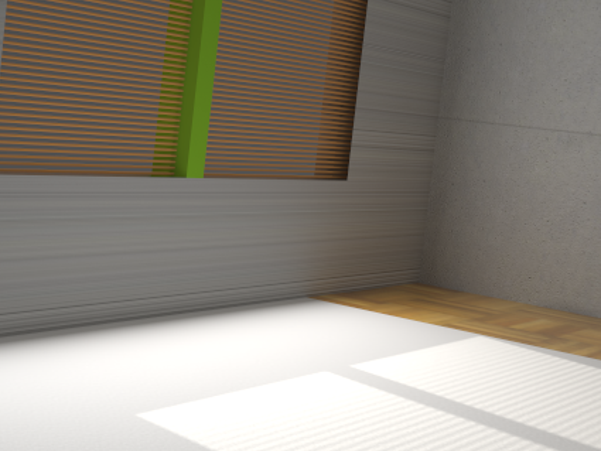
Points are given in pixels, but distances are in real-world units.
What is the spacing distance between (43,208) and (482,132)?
3610mm

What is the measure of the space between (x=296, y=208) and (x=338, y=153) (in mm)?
602

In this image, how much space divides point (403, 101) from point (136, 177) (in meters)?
2.53

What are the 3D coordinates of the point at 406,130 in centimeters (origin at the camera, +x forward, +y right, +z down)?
(778, 66, -59)

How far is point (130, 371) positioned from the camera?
475 cm

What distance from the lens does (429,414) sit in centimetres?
462

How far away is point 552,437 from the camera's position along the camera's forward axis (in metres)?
4.50

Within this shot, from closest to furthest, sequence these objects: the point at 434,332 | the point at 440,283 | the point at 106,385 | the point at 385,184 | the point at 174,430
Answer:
the point at 174,430 < the point at 106,385 < the point at 434,332 < the point at 385,184 < the point at 440,283

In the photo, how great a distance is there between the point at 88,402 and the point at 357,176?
341 centimetres

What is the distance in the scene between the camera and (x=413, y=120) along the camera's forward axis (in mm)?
7839

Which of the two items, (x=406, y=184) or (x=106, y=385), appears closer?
(x=106, y=385)

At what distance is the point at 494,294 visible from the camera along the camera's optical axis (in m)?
7.95

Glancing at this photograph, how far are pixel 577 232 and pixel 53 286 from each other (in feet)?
11.9

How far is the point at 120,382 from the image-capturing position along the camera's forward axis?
455 centimetres

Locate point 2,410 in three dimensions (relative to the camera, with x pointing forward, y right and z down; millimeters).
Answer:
(3991, -953, 590)

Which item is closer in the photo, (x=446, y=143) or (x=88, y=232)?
(x=88, y=232)

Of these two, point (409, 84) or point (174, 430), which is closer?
point (174, 430)

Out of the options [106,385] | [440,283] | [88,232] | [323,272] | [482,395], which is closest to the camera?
[106,385]

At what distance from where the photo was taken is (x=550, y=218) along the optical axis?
7.74m

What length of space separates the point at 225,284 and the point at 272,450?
2.51 m

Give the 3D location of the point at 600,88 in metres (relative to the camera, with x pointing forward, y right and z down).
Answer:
(7.55, 1.80, -0.83)

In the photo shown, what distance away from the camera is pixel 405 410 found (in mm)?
4638

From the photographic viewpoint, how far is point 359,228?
746cm
